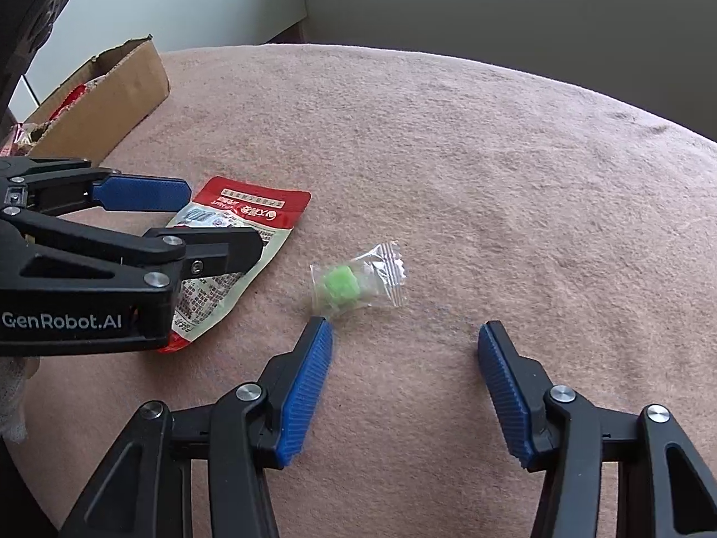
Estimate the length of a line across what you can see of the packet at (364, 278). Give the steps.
Real size ≈ 3.9 cm
Edge pixels: (312, 288), (405, 272)
Size in the image = √((405 − 312)² + (288 − 272)²) = 94 px
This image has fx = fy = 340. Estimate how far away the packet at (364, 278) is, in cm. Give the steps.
Depth = focal length × real size / size in the image = 340 × 3.9 / 94 = 14.1 cm
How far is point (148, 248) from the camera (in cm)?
8.1
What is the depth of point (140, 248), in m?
0.079
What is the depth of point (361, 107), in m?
0.209
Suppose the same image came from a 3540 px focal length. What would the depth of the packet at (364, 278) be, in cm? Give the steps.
Depth = focal length × real size / size in the image = 3540 × 3.9 / 94 = 146.9 cm
